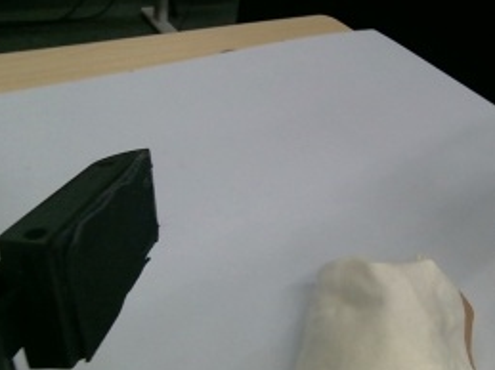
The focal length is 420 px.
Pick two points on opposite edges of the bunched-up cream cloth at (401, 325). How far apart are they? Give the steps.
Real span ≈ 8.6 cm
Edge pixels: (306, 325), (467, 325)
Apparent span = 467 - 306 = 161 px
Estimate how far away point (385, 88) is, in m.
0.52
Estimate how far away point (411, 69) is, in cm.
58.1
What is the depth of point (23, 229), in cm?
6.5
